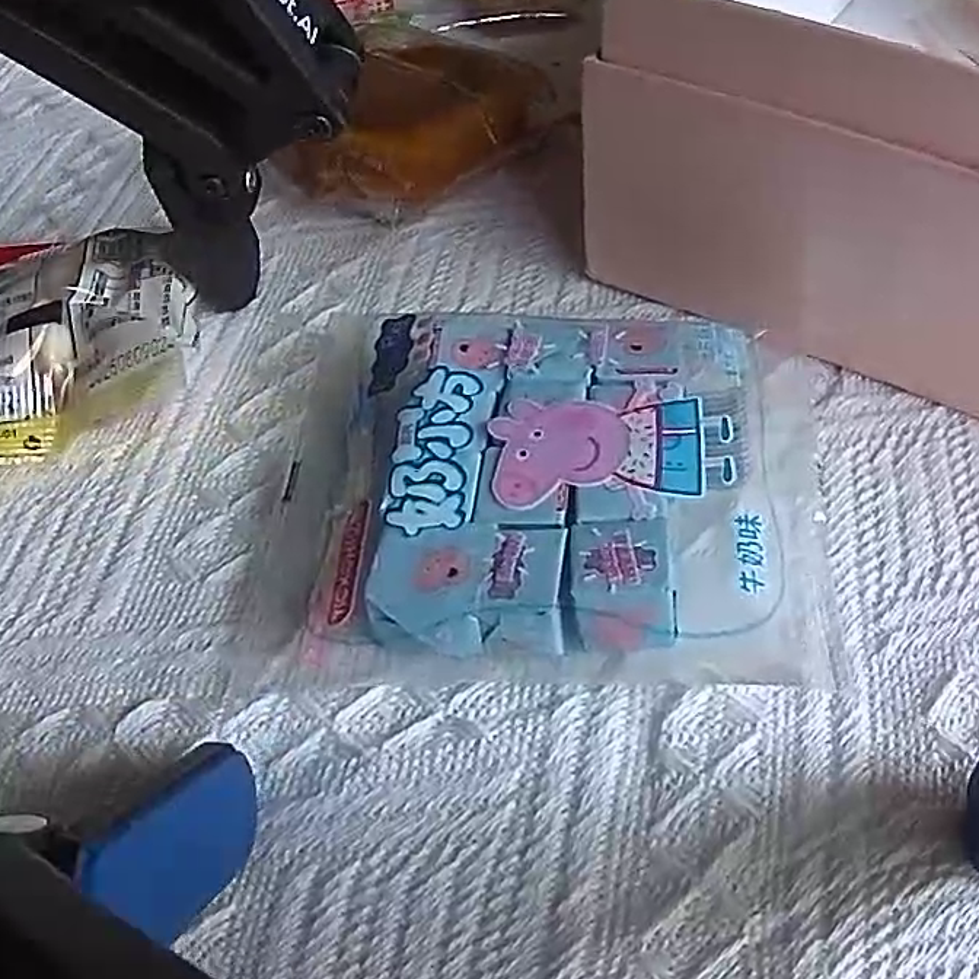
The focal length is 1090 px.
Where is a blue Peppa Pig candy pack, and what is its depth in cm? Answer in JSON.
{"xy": [525, 487], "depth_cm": 16.8}
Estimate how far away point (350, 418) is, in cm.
19.9
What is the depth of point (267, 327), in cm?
21.7
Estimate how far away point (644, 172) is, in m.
0.20
